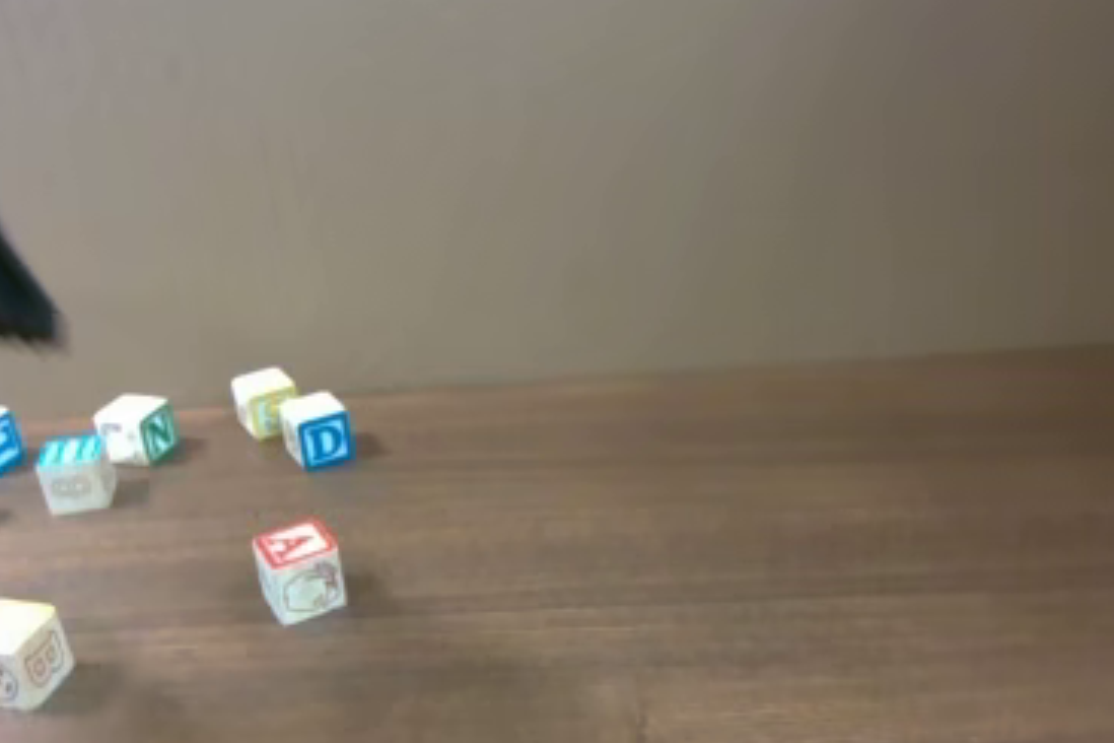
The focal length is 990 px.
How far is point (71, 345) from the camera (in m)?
0.611
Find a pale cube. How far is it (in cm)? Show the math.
Location: (7, 650)
Edges: (12, 601), (12, 707)
Size in the image = 707 − 601 = 106 px
True size ≈ 4.1 cm
Depth = focal length × true size ÷ size in the image = 990 × 4.1 ÷ 106 = 38.3 cm
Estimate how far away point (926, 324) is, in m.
0.639
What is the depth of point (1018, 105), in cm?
57.5
